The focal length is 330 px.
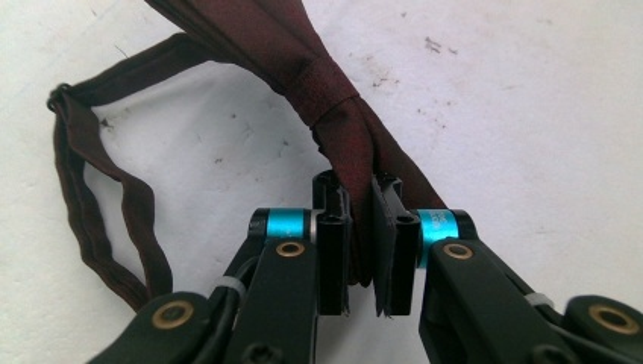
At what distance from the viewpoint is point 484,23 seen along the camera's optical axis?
0.517 ft

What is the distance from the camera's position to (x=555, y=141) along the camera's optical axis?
0.141 m

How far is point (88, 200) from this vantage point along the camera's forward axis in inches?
4.98

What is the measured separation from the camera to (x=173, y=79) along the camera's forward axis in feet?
0.471

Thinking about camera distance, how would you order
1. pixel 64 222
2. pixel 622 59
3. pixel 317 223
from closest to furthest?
pixel 317 223
pixel 64 222
pixel 622 59

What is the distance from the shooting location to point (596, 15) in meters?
0.161

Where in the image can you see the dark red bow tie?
(334,91)

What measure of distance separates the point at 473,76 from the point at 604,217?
79 millimetres

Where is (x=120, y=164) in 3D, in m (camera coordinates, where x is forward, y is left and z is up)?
(0.132, 0.081, 0.007)

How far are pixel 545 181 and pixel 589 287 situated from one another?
0.043m

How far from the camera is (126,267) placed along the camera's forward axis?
0.121m

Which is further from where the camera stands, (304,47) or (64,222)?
(64,222)

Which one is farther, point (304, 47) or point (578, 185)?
point (578, 185)

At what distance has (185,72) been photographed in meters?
0.145

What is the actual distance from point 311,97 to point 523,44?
0.406ft

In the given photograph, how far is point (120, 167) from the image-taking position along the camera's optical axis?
0.131 metres

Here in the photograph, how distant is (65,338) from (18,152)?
3.03 inches

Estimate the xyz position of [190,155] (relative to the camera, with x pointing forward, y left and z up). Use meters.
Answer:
(0.134, 0.054, 0.011)
